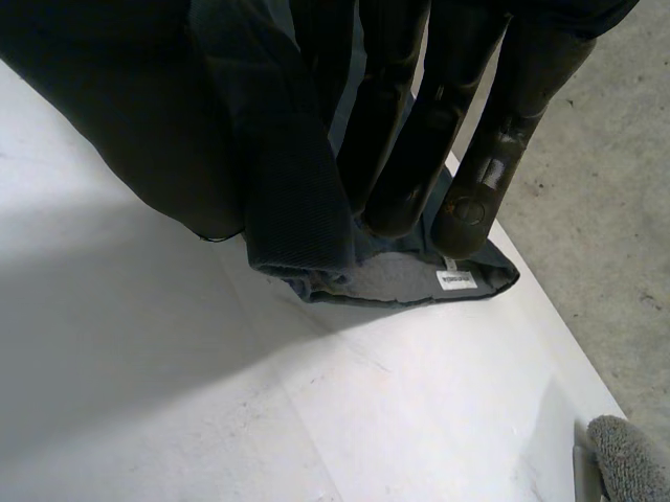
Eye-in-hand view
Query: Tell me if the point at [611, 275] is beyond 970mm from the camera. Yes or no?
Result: No.
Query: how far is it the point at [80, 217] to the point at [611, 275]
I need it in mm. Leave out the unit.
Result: 634
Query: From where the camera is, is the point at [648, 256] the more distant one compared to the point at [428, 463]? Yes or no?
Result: Yes.
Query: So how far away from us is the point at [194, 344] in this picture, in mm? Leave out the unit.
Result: 155
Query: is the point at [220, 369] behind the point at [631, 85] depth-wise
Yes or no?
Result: No.
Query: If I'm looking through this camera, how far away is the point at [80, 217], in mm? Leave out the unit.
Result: 149
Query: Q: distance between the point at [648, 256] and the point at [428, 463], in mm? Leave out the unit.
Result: 500
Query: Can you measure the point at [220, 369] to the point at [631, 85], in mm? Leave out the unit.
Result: 617
